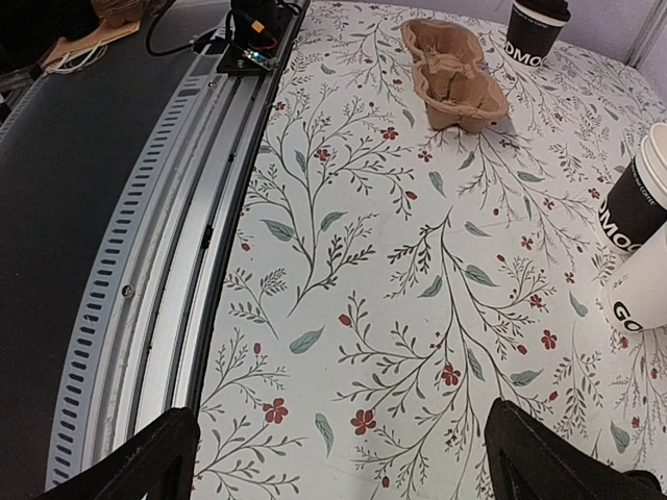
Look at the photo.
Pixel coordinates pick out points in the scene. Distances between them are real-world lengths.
As the crow flies, the point at 190,225 to the point at 510,452 is 298mm.
Relative to the camera, the point at 68,332 sits at a depth of 252mm.
In this image, the depth of the point at 510,452 is roughly 81mm.
